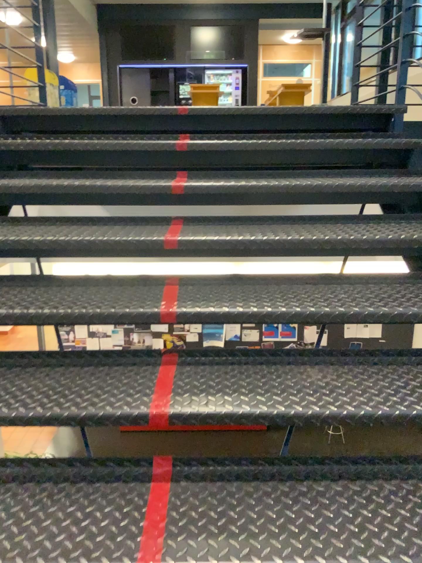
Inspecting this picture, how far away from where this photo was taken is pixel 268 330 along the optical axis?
1.45 meters

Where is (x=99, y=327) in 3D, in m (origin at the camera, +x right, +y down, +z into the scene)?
(-0.34, 0.16, 1.43)

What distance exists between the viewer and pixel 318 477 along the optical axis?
1.19 meters

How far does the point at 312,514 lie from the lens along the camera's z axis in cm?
107

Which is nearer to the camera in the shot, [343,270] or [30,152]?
[343,270]

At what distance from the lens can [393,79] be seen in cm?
262

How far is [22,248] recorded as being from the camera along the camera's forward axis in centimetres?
179

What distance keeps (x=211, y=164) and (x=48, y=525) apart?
1.65m

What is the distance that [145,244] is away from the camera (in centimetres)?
172

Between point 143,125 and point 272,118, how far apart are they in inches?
27.0

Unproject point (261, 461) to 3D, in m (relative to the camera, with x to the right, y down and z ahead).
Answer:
(0.13, 0.49, 1.23)

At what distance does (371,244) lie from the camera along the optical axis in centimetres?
169

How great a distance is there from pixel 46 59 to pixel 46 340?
2880 mm

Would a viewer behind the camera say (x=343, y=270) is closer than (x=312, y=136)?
Yes

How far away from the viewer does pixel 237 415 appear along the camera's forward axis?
119 cm

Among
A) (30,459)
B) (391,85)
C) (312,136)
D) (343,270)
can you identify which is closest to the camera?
(30,459)

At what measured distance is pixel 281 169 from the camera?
2.20 meters

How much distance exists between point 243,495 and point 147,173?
59.3 inches

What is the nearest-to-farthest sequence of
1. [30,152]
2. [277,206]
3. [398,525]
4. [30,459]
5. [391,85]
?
[398,525] → [30,459] → [277,206] → [30,152] → [391,85]

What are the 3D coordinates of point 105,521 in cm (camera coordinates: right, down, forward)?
(-23, 55, 105)

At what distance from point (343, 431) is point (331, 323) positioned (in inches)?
13.6

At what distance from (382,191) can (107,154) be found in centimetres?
129

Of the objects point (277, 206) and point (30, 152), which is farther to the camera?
point (30, 152)
